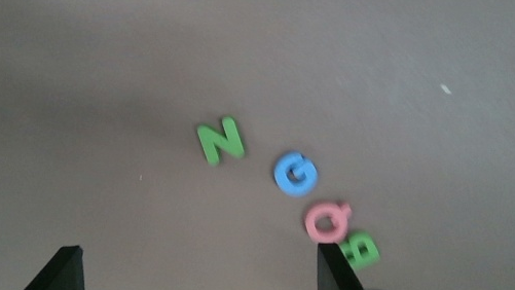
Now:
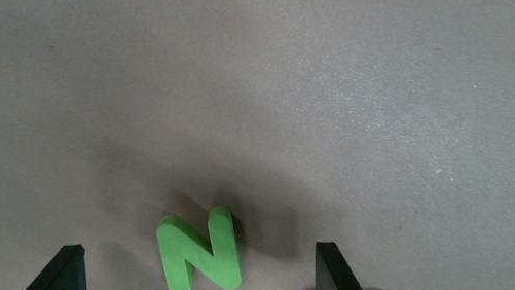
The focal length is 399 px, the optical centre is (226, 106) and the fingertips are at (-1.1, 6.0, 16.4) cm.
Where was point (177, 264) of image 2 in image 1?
[210, 146]
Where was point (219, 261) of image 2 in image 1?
[231, 142]
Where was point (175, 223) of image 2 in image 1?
[205, 125]
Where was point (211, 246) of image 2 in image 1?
[226, 136]
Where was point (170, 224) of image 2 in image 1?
[203, 126]
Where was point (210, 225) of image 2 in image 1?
[224, 125]
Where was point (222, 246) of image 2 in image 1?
[232, 135]
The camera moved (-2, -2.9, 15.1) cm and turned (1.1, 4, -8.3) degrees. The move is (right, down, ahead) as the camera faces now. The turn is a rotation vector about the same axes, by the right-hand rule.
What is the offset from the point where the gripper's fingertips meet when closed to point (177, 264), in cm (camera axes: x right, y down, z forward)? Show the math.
In image 1: (210, 146)
Lens distortion: small
With the camera's turn undone = (210, 146) rotated by (-1.1, -4, 8.3) degrees = (176, 149)
Disparity in y = 149 − 264 = -115 px
Pixels from centre = 149 − 106 = 43 px
Depth = (focal length × move down − pixels from centre × move ahead) / disparity = (399 × (-2.9) − 43 × 15.1) / (-115) = (-1157.1 − 649.3) / (-115) = -1806.4 / (-115) = 15.7 cm
Right of the camera = (x − centre x) × depth / focal length = (177 − 226) × 15.7 / 399 = -1.9 cm
Down from the camera = (y − centre y) × depth / focal length = (264 − 106) × 15.7 / 399 = 6.2 cm
Offset = (right, down, depth) − fingertips = (-1.9, 6.2, 15.7) − (-1.1, 6.0, 16.4) = (-0.8, 0.2, -0.7) cm
Between the fingers? yes
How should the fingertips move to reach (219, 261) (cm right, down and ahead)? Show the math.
In image 1: (231, 142)
Lens distortion: small
With the camera's turn undone = (231, 142) rotated by (-1.1, -4, 8.3) degrees = (197, 148)
Disparity in y = 148 − 261 = -113 px
Pixels from centre = 148 − 106 = 42 px
Depth = (focal length × move down − pixels from centre × move ahead) / disparity = (399 × (-2.9) − 42 × 15.1) / (-113) = (-1157.1 − 634.2) / (-113) = -1791.3 / (-113) = 15.9 cm
Right of the camera = (x − centre x) × depth / focal length = (219 − 226) × 15.9 / 399 = -0.3 cm
Down from the camera = (y − centre y) × depth / focal length = (261 − 106) × 15.9 / 399 = 6.2 cm
Offset = (right, down, depth) − fingertips = (-0.3, 6.2, 15.9) − (-1.1, 6.0, 16.4) = (0.8, 0.2, -0.5) cm
Between the fingers? yes
